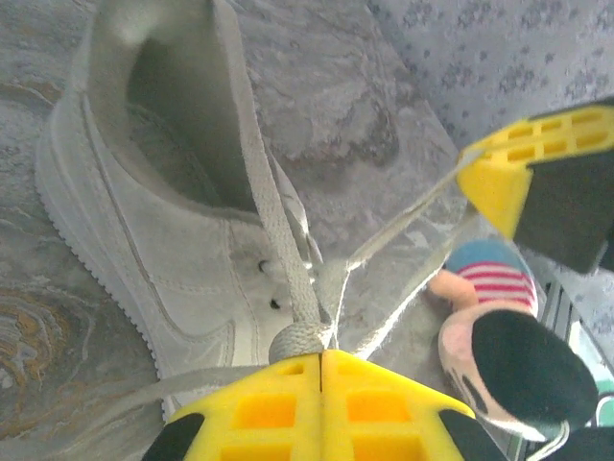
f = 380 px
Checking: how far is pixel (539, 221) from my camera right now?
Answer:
Approximately 151 millimetres
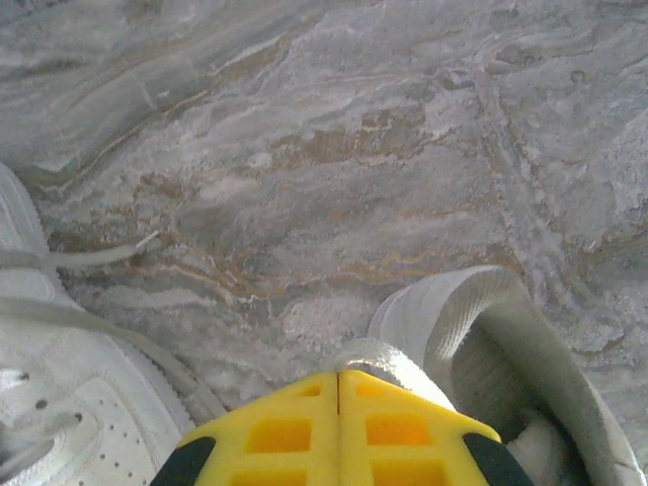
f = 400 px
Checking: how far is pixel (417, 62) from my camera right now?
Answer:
Approximately 313 millimetres
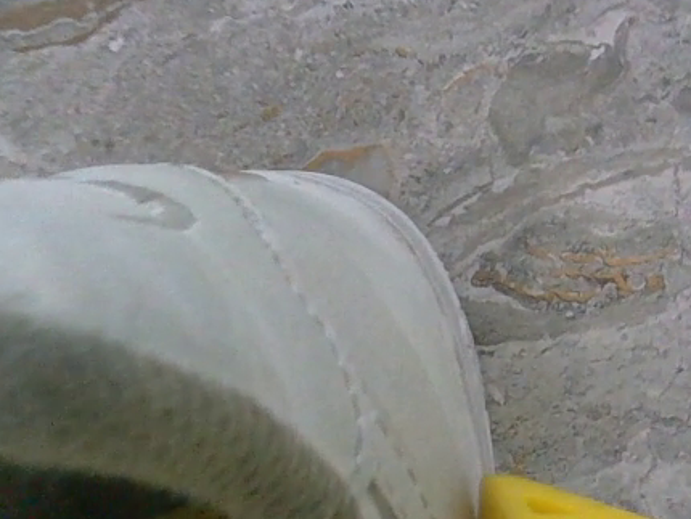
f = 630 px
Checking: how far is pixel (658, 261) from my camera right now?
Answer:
Approximately 133 millimetres
